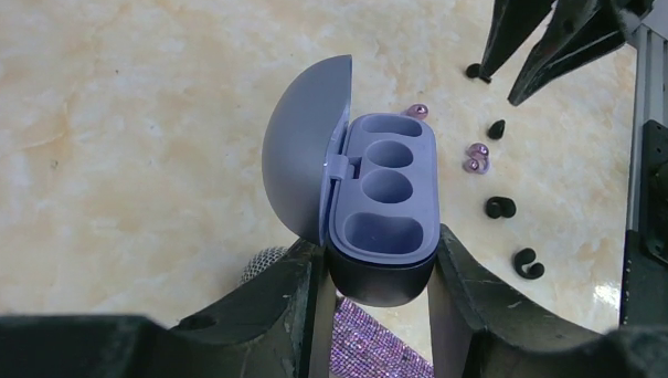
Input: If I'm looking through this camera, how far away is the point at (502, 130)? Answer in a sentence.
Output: The camera is separated from the point at (502, 130) by 18.0 in.
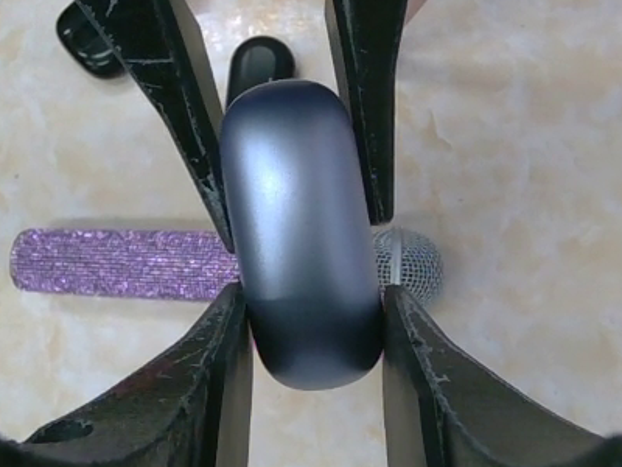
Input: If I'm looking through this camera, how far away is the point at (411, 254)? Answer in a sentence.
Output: The camera is separated from the point at (411, 254) by 13.8 in.
